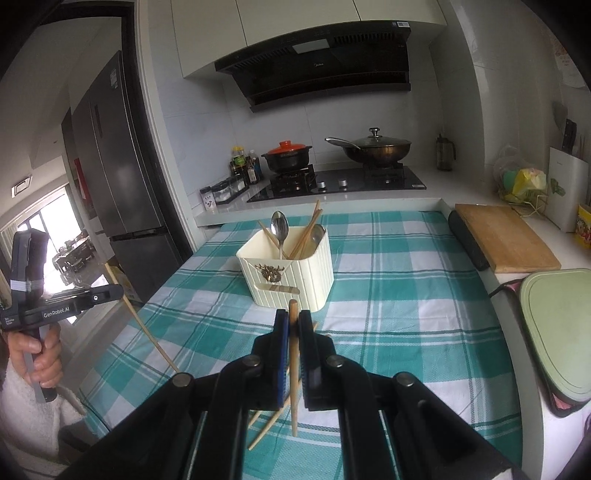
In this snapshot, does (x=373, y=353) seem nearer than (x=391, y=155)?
Yes

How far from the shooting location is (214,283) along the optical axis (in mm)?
591

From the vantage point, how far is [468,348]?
26.4 cm

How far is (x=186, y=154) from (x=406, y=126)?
45.45 inches

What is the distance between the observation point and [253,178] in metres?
1.292

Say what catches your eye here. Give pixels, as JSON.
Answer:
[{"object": "wooden cutting board", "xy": [506, 236]}]

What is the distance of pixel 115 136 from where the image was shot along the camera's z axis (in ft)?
2.612

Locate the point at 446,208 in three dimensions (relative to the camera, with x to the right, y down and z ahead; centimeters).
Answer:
(49.1, -14.9, 59.1)

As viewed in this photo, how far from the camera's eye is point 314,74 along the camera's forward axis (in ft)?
2.812

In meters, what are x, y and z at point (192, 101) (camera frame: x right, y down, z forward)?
(-0.514, -0.795, 0.892)

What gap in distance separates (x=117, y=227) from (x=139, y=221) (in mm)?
339

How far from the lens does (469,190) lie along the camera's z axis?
644 millimetres

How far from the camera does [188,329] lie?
45.6 cm

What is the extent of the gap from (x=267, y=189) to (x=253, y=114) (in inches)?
21.89

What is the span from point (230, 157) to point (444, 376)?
1.413m

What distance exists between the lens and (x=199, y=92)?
0.928 m

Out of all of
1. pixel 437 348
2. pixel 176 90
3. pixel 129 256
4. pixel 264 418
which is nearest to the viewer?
pixel 264 418

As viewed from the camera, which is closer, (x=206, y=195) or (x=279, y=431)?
(x=279, y=431)
